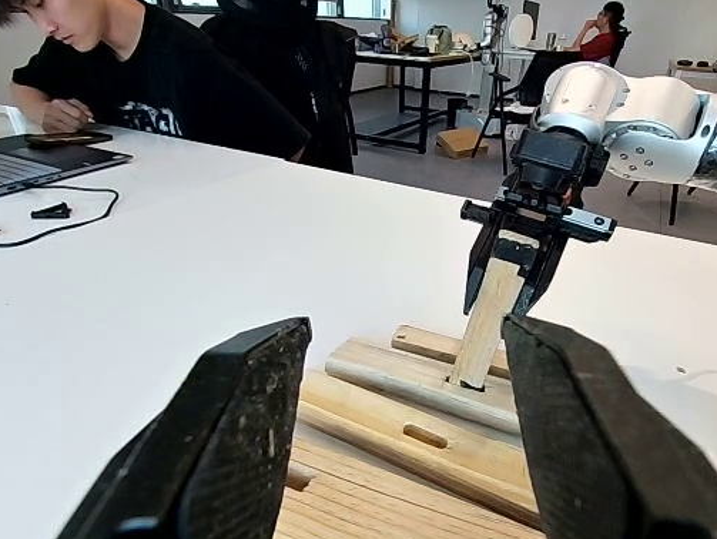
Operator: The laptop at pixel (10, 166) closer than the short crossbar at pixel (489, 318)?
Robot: No
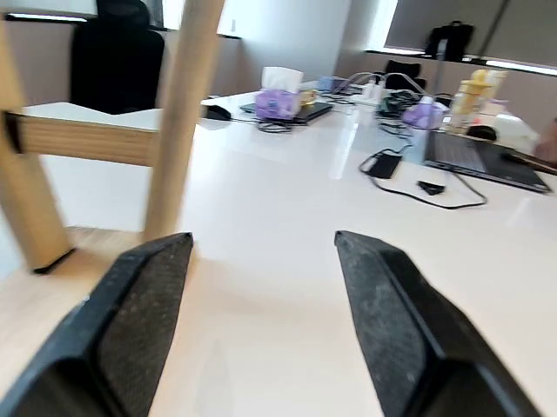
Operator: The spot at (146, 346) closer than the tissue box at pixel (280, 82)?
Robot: Yes
